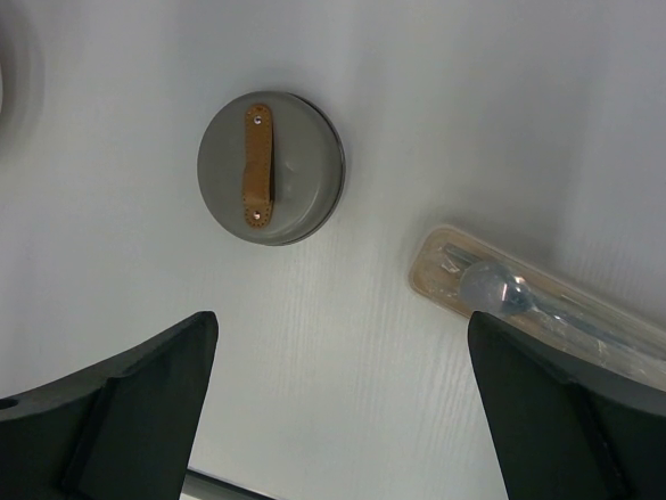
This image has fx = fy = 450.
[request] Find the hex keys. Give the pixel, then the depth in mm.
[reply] Not in view.
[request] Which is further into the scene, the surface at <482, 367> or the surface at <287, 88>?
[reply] surface at <287, 88>
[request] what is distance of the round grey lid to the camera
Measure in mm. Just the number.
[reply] 301
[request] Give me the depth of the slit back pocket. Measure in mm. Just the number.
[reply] Not in the image.
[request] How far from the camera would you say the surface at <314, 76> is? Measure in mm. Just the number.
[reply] 315
